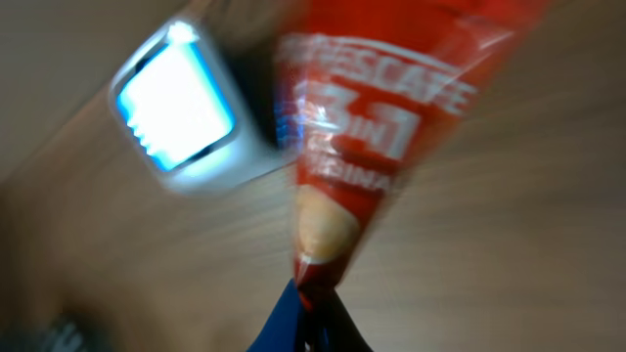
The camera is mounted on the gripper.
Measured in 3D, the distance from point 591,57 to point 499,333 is 0.180 m.
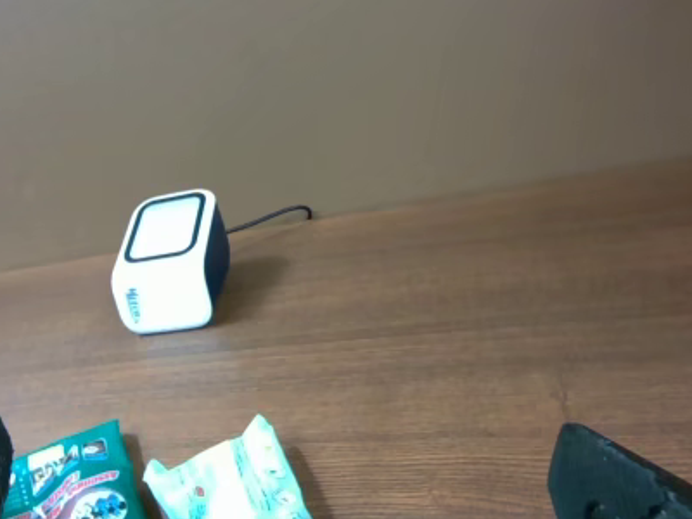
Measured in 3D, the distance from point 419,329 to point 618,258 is 0.168 m.
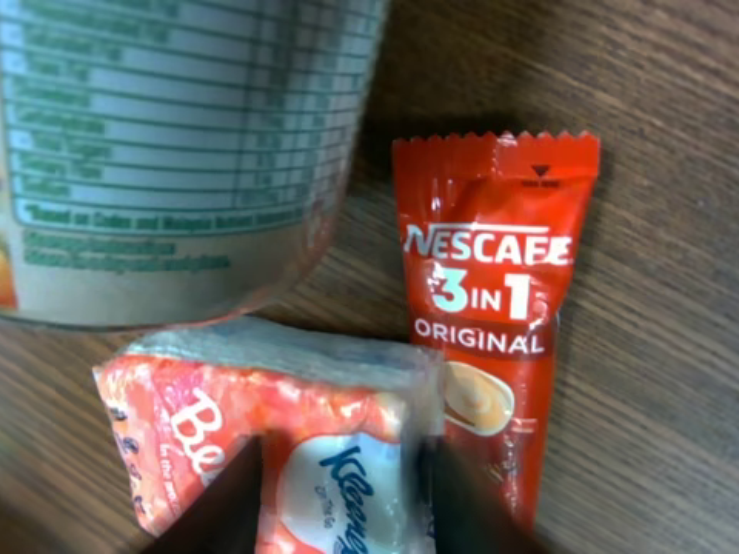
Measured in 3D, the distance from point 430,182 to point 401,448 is 0.047 m.
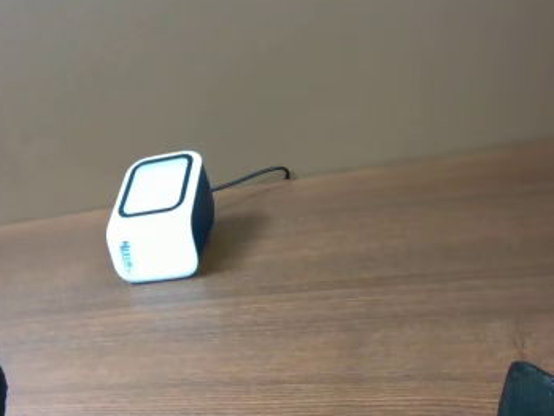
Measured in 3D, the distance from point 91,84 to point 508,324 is 0.515 m.
